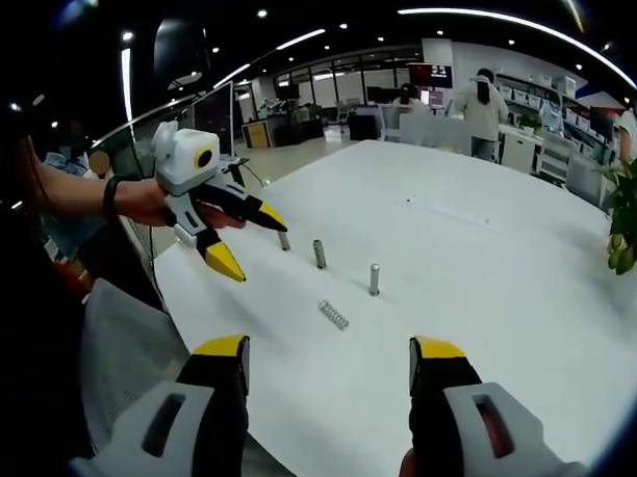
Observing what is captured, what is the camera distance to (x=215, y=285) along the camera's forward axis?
1.307 feet

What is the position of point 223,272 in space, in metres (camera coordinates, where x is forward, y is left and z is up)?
(0.210, 0.098, -0.035)

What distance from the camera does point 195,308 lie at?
35.5 cm

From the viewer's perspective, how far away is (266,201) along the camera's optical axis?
0.668 meters

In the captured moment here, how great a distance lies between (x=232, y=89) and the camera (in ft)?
1.543

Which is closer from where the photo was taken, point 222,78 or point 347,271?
point 347,271

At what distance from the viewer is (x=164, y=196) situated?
0.216 m

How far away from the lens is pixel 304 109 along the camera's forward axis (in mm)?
4808

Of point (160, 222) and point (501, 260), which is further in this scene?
point (501, 260)

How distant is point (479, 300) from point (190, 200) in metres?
0.430

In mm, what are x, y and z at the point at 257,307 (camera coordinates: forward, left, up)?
(342, 101, -113)

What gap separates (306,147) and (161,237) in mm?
3406

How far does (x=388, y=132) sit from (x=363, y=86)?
3.941m

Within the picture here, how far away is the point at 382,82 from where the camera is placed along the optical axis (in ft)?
15.337

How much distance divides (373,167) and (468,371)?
78.9cm

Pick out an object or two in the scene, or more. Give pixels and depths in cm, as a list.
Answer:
- spring (333, 314): 30.8 cm

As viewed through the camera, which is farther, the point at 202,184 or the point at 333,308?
the point at 333,308

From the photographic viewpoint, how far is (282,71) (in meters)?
4.875
